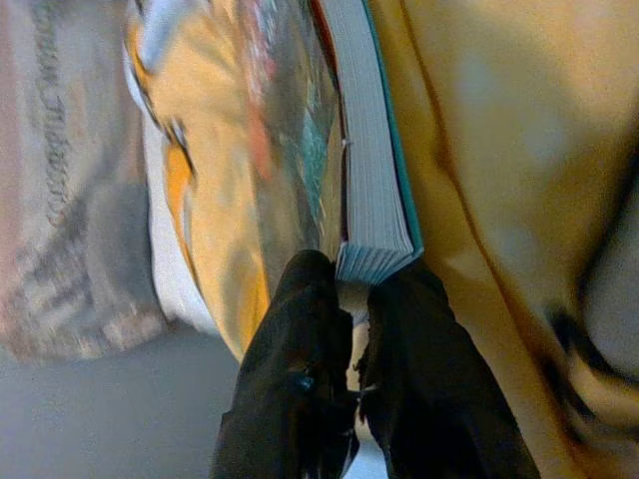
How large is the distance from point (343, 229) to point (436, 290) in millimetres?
21

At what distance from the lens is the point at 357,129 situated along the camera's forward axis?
0.276 feet

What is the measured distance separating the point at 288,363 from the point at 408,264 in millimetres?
30

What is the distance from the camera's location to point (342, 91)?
0.088 meters

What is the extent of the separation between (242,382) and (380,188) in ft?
0.145

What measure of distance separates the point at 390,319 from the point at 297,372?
0.77 inches

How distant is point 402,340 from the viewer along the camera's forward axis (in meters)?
0.068

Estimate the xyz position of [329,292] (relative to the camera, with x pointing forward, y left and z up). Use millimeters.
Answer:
(76, -2, -11)

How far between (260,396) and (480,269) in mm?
62

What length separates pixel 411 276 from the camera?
76 mm

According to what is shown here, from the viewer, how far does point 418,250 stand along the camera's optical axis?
0.252 feet

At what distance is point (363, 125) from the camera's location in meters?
0.085

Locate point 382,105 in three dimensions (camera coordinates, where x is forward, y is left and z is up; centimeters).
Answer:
(8.7, -1.4, 2.8)

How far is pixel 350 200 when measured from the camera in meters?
0.080

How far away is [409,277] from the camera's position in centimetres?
7.5

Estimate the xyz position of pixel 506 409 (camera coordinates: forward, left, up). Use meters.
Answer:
(0.062, -0.029, -0.027)

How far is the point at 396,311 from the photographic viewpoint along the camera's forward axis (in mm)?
72
